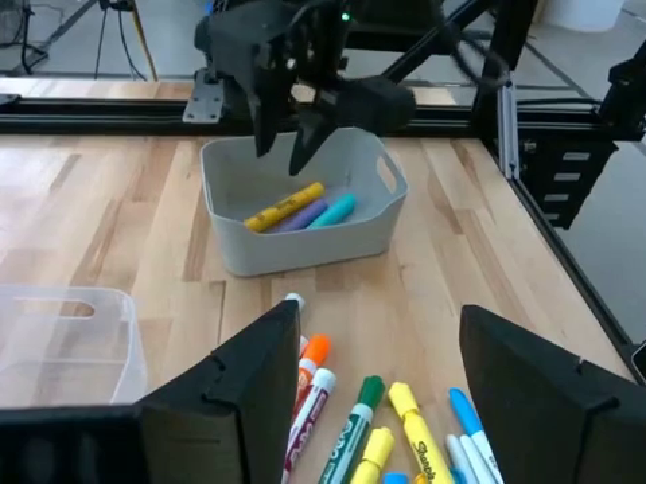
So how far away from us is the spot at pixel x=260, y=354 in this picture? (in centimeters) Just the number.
7.7

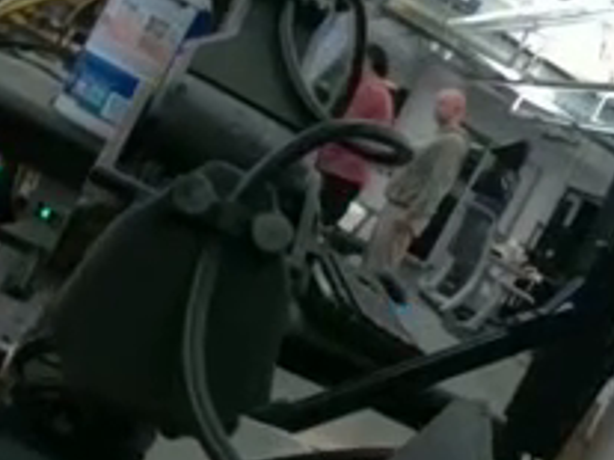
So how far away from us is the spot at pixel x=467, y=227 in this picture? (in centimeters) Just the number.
388.1

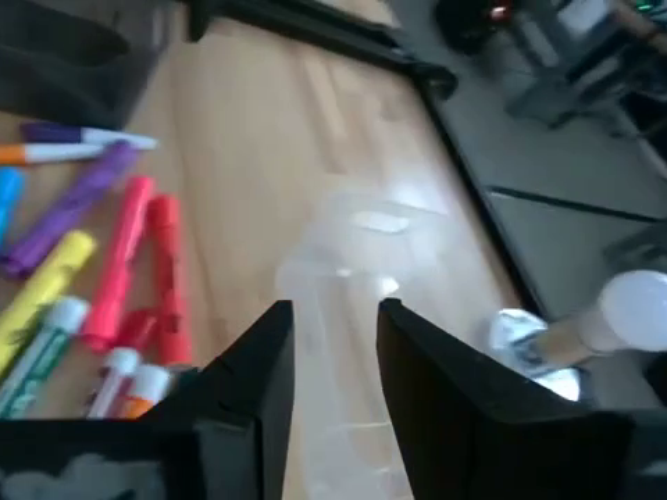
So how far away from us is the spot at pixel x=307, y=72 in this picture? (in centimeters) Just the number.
51.0

